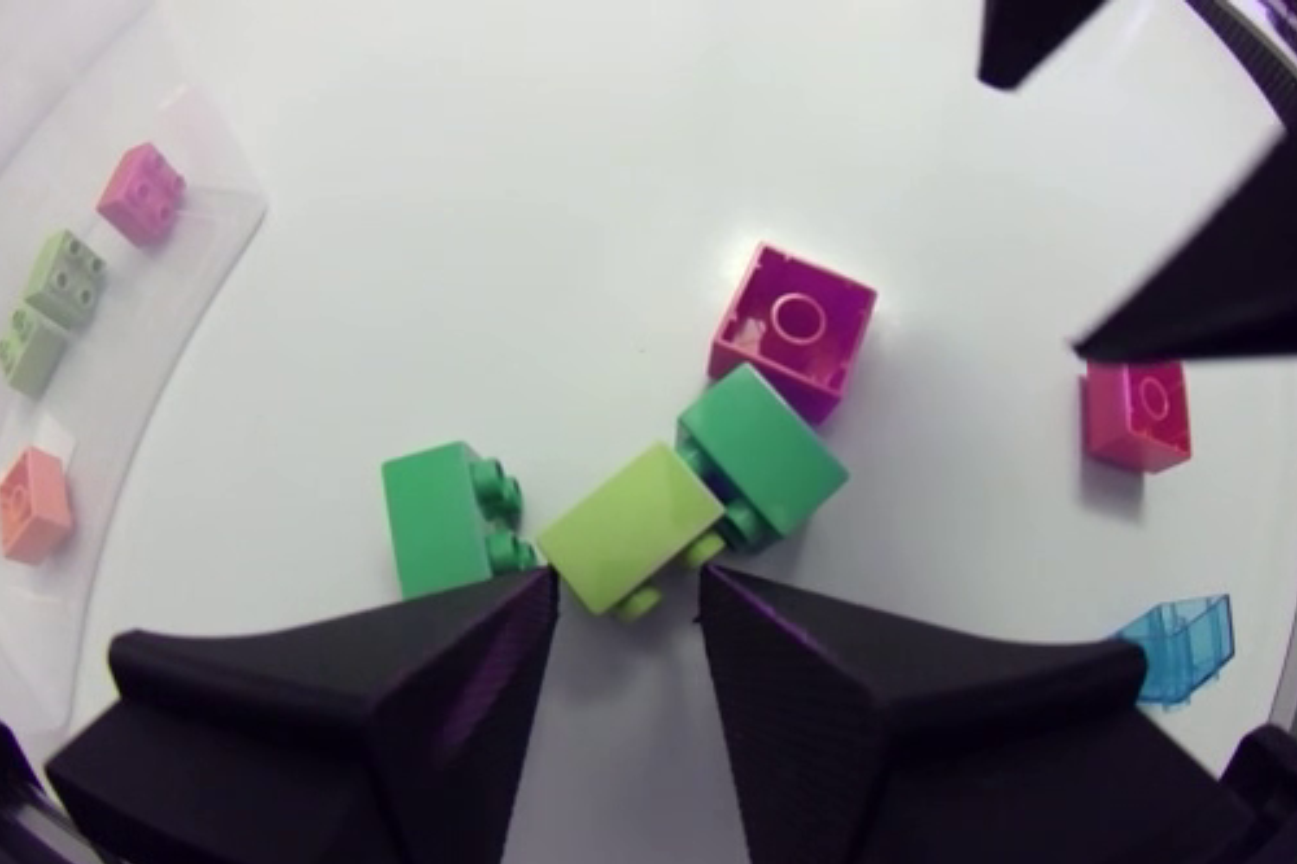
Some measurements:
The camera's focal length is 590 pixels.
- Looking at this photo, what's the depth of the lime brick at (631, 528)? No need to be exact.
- The camera is 11 cm from the lime brick at (631, 528).
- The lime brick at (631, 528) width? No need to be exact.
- Approximately 2 cm.
